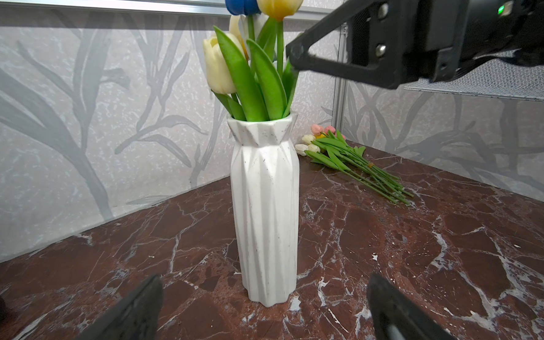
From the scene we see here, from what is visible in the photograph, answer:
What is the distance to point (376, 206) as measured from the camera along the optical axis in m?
0.467

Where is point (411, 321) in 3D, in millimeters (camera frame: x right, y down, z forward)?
(44, 45, 67)

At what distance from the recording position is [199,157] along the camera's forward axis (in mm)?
572

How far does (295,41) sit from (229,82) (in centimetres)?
5.9

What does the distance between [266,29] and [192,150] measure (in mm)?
447

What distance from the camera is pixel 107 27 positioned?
37.4 centimetres

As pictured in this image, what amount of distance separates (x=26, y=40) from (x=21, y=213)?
29.6 centimetres

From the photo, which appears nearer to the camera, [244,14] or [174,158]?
[244,14]

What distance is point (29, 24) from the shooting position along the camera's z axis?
0.316 meters

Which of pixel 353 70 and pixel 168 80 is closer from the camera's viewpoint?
pixel 353 70

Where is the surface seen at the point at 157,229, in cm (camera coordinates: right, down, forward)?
(-23.8, 11.4, 41.9)

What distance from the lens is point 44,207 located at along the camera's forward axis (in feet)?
1.313

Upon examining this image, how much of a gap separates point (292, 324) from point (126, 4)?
1.801 feet

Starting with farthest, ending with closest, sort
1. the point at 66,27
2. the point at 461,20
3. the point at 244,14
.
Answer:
the point at 66,27
the point at 244,14
the point at 461,20

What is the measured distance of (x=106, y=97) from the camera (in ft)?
1.336

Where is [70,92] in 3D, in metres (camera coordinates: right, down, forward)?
(-0.380, -0.137, 0.371)

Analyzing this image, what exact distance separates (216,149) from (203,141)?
0.153ft

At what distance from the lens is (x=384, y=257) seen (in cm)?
35.3

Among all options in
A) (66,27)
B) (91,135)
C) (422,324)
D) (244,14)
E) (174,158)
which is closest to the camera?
(422,324)

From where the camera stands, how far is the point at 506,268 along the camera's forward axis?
13.14 inches

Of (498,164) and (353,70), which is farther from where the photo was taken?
(498,164)

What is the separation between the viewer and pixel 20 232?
39.0 centimetres
